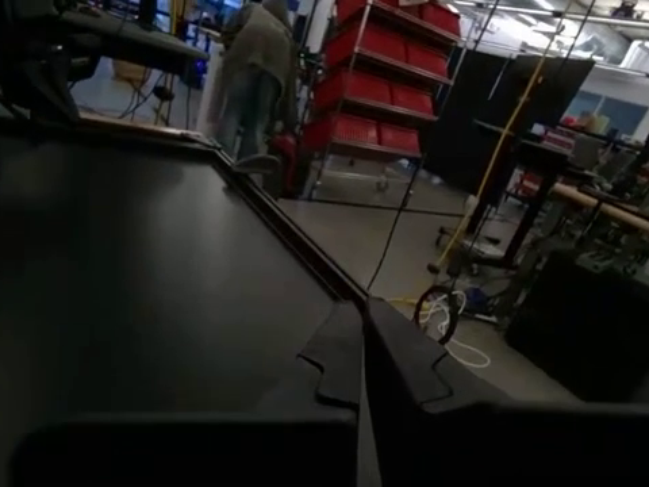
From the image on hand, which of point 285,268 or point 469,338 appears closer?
point 285,268

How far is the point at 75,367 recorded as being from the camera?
10.73 inches

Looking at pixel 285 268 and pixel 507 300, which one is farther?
pixel 507 300

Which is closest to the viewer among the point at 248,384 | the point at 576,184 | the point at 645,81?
the point at 248,384

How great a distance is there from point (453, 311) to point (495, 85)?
256.6cm

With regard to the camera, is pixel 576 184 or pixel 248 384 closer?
pixel 248 384

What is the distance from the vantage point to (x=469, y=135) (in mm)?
4069

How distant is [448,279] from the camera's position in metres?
3.03

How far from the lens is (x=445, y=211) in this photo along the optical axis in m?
4.63

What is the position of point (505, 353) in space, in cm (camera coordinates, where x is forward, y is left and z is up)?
(235.1, -95.6, -58.5)

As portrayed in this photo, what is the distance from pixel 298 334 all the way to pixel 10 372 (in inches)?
8.39

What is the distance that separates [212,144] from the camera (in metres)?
0.81

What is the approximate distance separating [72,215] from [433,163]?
4.26m

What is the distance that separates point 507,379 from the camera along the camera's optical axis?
6.989ft

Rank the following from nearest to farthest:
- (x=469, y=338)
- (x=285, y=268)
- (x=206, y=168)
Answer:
(x=285, y=268) < (x=206, y=168) < (x=469, y=338)

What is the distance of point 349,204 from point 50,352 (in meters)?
3.79

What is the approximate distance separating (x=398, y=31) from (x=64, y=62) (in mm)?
3525

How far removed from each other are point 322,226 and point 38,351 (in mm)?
2997

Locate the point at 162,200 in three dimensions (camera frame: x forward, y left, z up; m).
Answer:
(0.546, 0.203, 0.054)

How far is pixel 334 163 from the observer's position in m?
4.11

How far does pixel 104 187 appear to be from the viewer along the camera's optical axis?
0.53 m

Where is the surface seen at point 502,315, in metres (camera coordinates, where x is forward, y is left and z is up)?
(2.668, -1.067, -0.435)

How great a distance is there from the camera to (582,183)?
110.62 inches
